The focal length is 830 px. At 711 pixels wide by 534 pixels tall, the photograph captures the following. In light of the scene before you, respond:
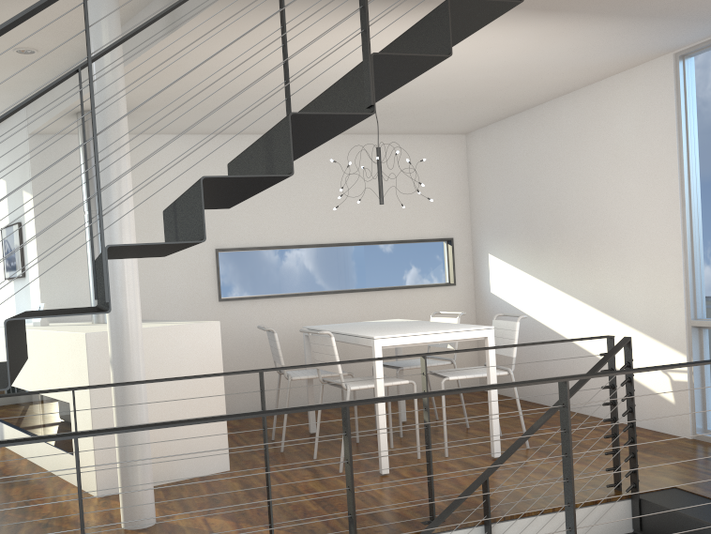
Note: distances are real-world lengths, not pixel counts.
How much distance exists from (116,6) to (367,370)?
3.87 m

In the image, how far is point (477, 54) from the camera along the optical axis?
4.53 metres

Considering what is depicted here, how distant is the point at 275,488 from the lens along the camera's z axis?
4.17 metres

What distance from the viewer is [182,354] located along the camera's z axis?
4520 millimetres

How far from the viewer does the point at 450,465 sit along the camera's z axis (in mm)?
4438

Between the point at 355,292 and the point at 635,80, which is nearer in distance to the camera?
the point at 635,80

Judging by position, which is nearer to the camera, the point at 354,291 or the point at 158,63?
the point at 158,63

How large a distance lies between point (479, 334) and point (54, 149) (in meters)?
3.48

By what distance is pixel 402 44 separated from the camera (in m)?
2.74

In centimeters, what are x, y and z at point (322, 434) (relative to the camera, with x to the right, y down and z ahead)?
(-22, 113, 556)

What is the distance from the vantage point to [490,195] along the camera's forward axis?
6.81m

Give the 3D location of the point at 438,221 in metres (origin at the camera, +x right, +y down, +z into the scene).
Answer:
(0.70, -0.39, 7.06)

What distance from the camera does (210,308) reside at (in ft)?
21.0

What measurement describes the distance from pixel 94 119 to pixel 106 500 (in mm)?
2641

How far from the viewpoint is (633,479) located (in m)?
3.63

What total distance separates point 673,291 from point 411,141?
2.87m

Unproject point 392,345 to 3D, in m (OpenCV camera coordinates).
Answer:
(0.20, 0.42, 4.37)

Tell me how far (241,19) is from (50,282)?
3.14m

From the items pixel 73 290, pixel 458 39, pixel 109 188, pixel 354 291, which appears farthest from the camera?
pixel 354 291

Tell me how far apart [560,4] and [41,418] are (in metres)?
3.72

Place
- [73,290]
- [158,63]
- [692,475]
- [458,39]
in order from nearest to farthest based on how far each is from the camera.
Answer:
[458,39]
[692,475]
[158,63]
[73,290]

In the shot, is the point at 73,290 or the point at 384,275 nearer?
the point at 73,290

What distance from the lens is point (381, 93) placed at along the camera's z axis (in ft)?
9.31
